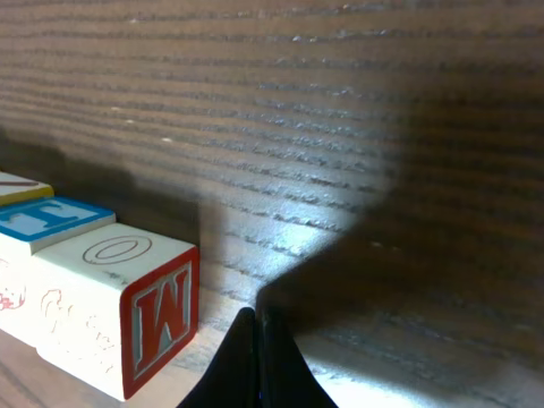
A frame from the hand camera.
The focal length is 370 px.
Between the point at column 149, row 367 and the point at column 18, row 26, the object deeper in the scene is the point at column 18, row 26.
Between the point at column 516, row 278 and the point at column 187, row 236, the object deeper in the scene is the point at column 187, row 236.
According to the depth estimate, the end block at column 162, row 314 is 9.0 centimetres from the camera.
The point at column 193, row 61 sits 8.9 centimetres from the camera.
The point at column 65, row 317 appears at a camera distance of 8.3 centimetres.
